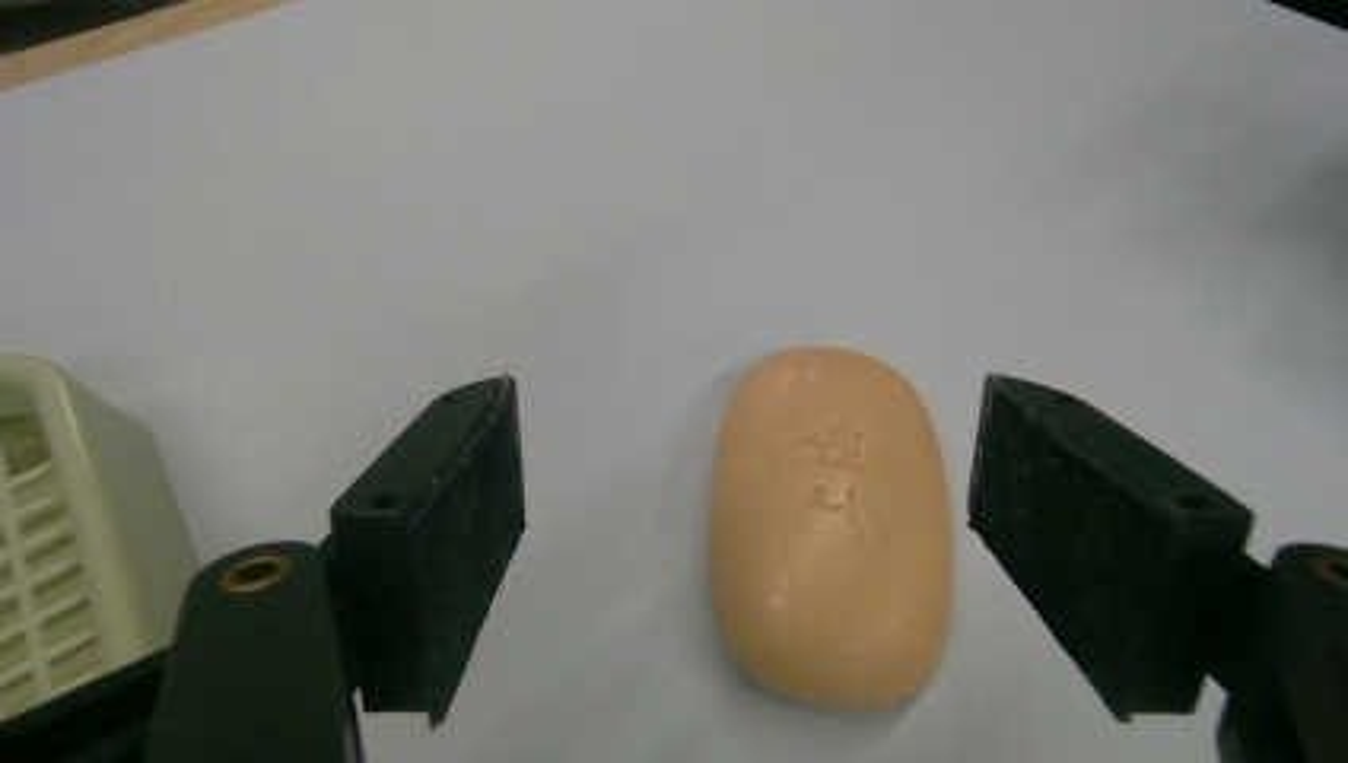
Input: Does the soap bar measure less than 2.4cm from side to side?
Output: No
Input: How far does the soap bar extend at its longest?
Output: 8.8cm
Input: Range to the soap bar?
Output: 16.1cm
